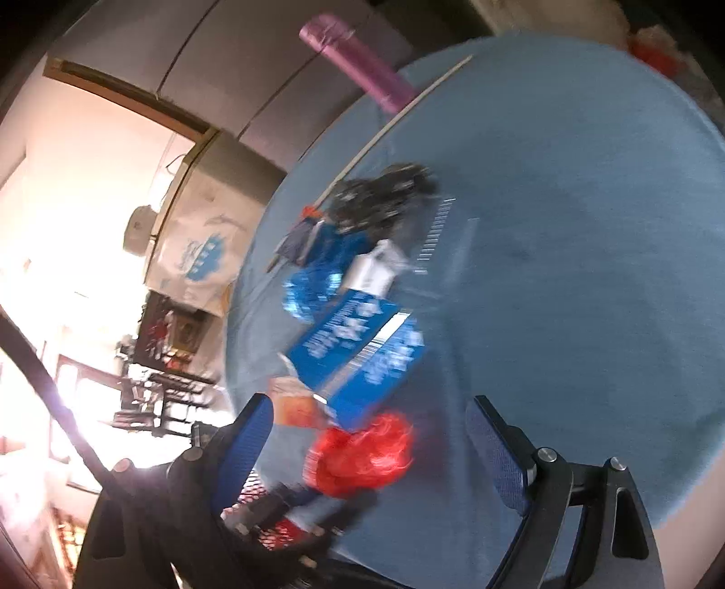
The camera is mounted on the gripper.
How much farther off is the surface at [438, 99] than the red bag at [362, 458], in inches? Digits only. 5.6
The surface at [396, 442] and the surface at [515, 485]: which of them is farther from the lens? surface at [396, 442]
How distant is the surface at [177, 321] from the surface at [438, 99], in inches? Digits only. 138.6
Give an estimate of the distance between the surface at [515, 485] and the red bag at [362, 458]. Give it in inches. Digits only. 5.0
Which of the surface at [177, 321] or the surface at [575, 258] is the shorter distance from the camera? surface at [575, 258]
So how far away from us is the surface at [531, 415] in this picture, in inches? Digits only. 5.8
